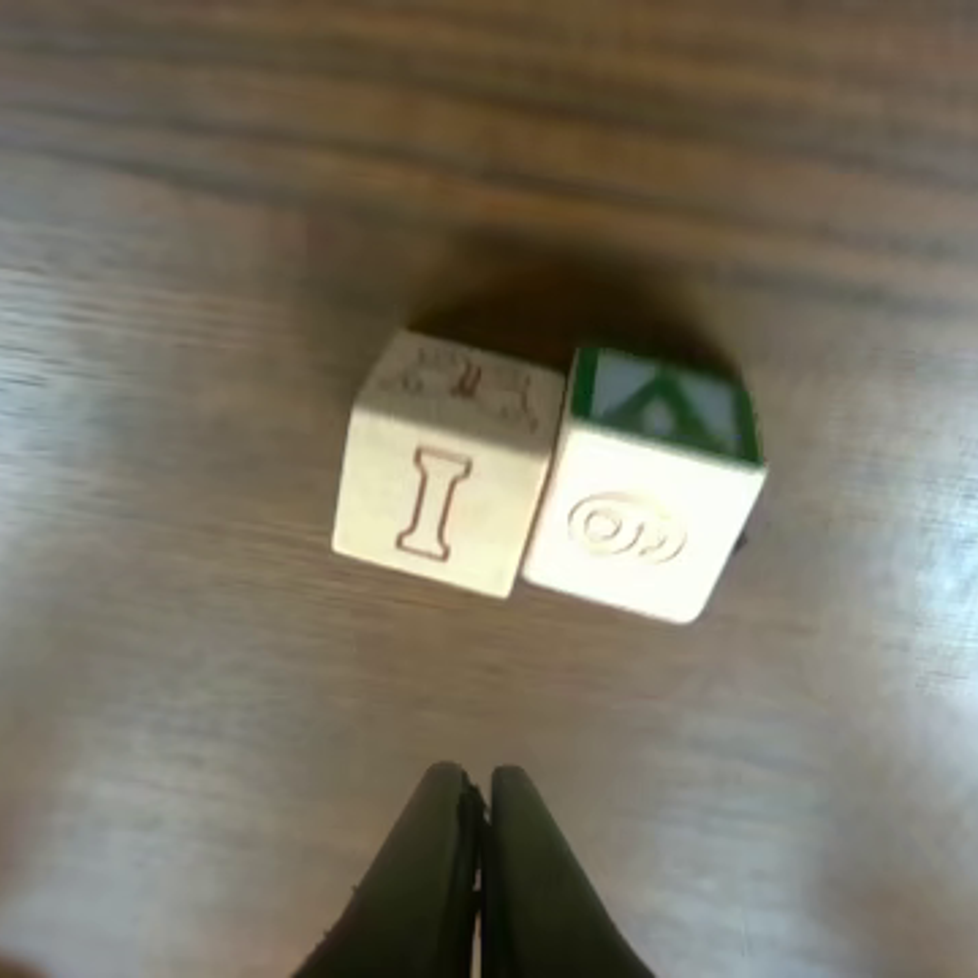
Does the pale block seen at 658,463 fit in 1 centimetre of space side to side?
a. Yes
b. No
b
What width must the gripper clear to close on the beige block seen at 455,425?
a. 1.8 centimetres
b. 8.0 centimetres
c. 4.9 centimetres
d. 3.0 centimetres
d
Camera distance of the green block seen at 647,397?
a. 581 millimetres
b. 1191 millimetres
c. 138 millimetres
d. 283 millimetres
c
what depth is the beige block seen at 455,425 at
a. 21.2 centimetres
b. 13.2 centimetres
b
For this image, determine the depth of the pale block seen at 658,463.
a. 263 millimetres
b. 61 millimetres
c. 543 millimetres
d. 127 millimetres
d
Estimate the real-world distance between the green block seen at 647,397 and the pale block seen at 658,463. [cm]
1.5 centimetres
